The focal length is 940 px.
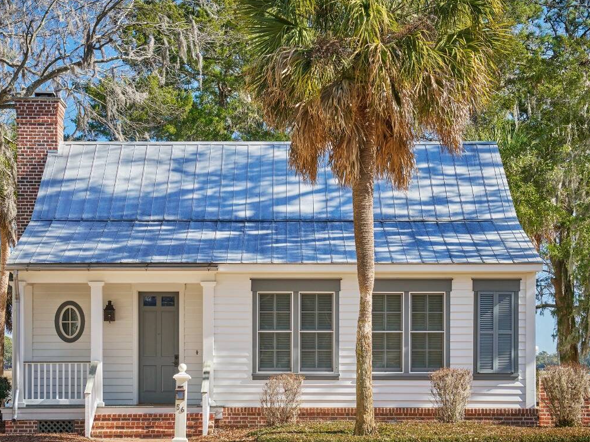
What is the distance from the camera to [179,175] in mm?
18829

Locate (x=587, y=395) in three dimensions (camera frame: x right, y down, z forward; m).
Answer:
(4.71, 2.82, 15.40)

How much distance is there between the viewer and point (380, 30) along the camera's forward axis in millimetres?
13058

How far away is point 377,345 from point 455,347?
4.33 ft

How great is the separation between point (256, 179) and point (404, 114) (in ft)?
20.5

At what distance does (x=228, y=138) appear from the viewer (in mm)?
26656

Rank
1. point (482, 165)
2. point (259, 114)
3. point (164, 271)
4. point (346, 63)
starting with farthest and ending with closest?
point (259, 114) → point (482, 165) → point (164, 271) → point (346, 63)

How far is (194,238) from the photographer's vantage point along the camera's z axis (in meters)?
16.9

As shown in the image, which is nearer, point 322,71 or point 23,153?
point 322,71

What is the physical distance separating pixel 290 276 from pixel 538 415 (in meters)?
4.76

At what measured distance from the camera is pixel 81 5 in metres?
21.2

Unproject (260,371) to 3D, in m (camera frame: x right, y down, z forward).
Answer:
(-0.59, 2.58, 16.18)

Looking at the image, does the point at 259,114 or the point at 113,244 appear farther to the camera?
the point at 259,114

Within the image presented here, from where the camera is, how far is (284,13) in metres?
13.5

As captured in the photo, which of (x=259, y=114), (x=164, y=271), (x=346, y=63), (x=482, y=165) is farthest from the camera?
(x=259, y=114)

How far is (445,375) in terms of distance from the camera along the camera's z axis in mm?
15362

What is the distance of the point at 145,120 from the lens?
26404mm

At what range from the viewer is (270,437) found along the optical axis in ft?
45.5

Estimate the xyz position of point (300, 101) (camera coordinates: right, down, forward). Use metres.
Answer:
(0.08, -1.68, 13.24)

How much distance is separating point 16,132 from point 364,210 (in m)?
9.71

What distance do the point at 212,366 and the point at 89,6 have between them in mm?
9657

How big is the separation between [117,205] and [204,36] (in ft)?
23.0

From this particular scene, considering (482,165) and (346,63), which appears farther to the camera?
(482,165)
